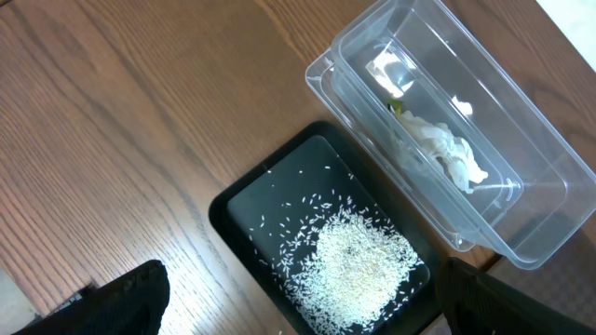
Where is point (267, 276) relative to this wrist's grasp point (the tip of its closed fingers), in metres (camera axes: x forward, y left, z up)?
(0.286, 0.040, -0.104)

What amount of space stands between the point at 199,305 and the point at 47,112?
310 millimetres

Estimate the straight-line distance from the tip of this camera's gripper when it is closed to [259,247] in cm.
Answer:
30.0

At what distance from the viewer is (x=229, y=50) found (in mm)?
407

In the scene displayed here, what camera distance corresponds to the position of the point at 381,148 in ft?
1.338

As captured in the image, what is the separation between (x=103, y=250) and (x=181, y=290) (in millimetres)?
106

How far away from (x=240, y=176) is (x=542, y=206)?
1.264ft

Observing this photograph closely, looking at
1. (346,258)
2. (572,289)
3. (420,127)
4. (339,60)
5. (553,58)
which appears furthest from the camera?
(553,58)

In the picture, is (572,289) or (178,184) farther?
(572,289)

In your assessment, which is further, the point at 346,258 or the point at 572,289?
the point at 572,289

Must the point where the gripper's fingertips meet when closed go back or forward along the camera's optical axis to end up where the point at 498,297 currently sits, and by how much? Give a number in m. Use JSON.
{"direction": "back", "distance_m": 0.027}

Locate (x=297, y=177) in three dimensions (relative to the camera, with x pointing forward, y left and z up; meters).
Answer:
(0.396, 0.004, -0.012)

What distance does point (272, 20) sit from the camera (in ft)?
1.371

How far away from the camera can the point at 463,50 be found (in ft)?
1.146

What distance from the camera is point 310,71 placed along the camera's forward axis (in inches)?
16.32

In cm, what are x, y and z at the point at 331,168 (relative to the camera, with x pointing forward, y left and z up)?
(40.3, -4.2, -0.1)

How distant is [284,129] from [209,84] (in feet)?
0.379

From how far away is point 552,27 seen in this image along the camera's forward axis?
0.462 m

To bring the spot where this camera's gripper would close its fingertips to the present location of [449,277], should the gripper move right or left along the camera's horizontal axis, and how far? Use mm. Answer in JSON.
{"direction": "right", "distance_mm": 46}

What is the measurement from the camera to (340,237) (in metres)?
0.392

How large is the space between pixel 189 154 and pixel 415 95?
31.6 cm

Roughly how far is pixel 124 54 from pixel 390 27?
0.354 m

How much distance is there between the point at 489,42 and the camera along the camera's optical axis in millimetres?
451

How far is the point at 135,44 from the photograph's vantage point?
0.396 meters

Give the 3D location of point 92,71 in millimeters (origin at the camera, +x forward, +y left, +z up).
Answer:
(387, 269, 125)

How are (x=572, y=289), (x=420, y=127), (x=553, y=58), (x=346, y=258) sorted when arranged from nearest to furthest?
(x=420, y=127)
(x=346, y=258)
(x=572, y=289)
(x=553, y=58)
